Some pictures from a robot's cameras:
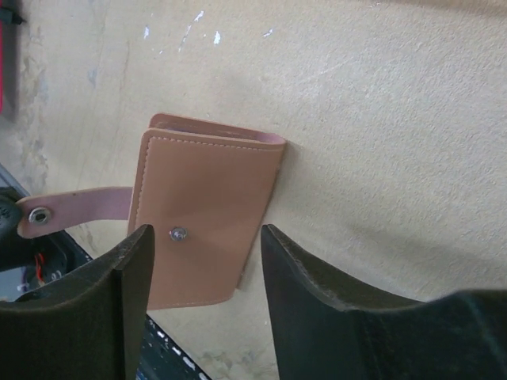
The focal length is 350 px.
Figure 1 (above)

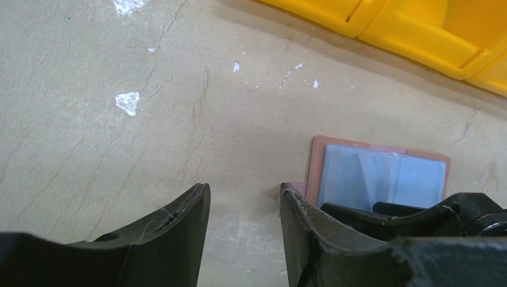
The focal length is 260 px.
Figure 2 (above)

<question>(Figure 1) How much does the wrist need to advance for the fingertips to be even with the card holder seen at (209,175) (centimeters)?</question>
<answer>3.4 centimeters more.</answer>
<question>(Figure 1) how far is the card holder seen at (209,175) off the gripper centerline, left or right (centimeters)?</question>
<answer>Should be 0.1 centimeters to the right.</answer>
